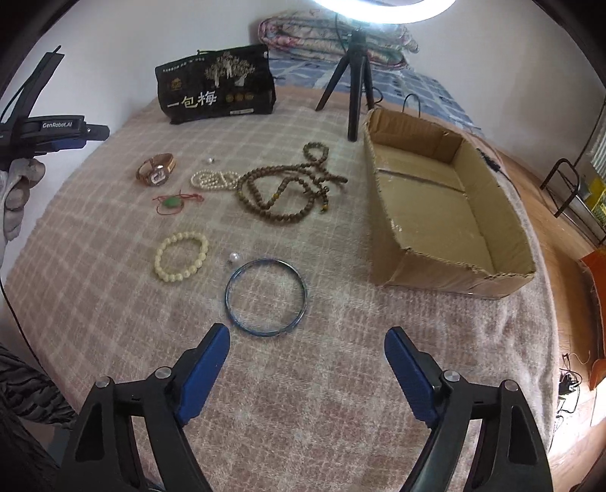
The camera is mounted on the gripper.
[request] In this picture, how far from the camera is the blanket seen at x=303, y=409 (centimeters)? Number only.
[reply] 15
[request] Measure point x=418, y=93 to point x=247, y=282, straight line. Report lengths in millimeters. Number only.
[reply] 913
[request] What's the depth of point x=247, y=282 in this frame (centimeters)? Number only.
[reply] 20
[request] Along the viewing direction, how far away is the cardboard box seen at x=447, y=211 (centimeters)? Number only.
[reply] 25
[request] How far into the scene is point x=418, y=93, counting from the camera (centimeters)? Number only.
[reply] 62
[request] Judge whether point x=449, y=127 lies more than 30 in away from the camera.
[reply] Nope.
